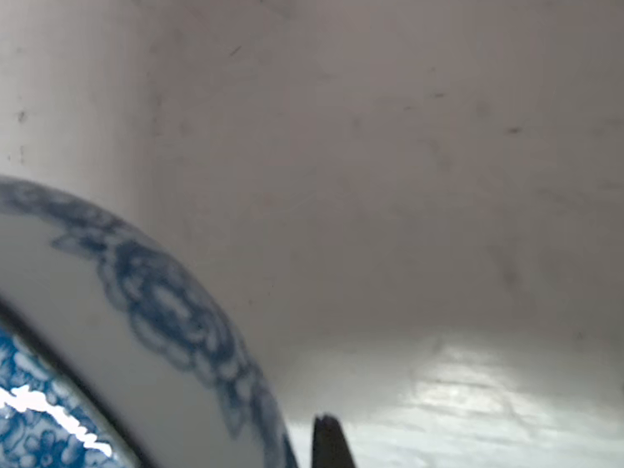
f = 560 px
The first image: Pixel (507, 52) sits 10 cm from the camera.
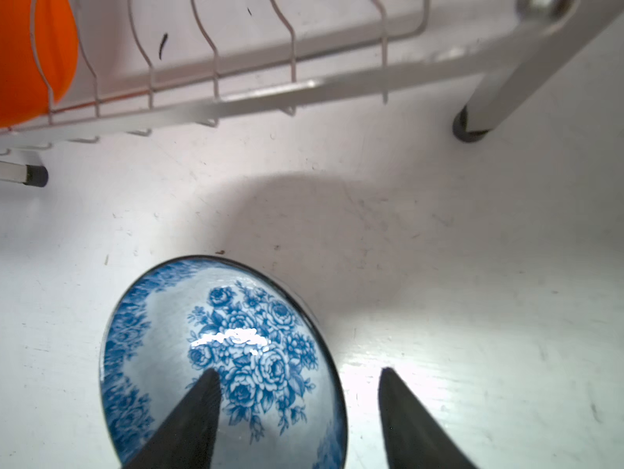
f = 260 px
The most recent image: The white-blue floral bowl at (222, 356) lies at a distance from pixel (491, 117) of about 18 cm.
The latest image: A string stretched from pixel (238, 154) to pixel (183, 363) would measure 12 cm.
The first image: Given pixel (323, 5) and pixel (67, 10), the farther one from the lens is pixel (67, 10).
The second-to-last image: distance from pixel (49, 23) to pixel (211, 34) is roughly 5 cm
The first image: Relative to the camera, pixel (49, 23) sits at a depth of 15 cm.
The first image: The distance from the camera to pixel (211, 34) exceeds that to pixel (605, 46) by 3 cm.
